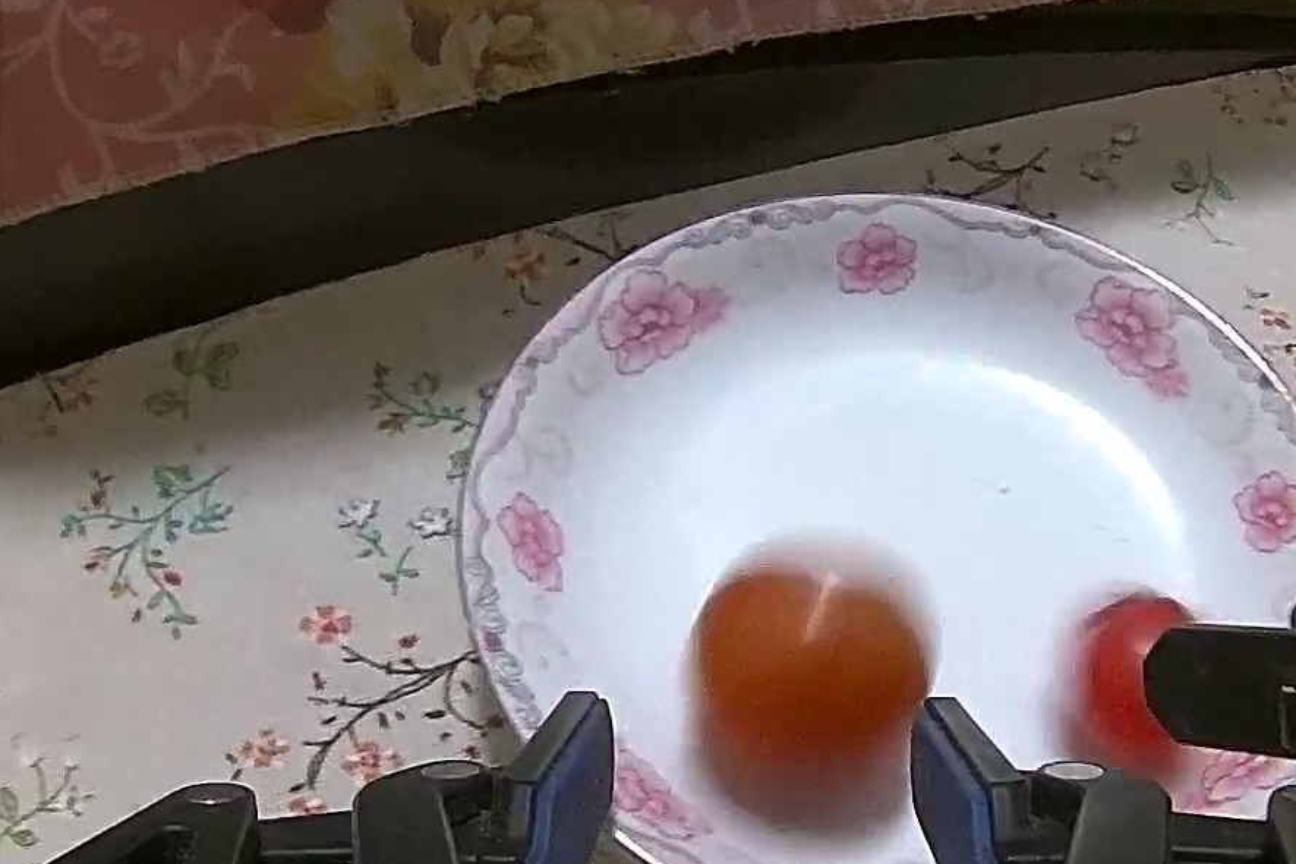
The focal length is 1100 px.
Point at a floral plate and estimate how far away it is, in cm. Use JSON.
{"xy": [921, 249], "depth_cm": 26.9}
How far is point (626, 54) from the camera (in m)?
0.26
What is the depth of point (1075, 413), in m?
0.26
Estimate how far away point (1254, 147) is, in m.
0.33
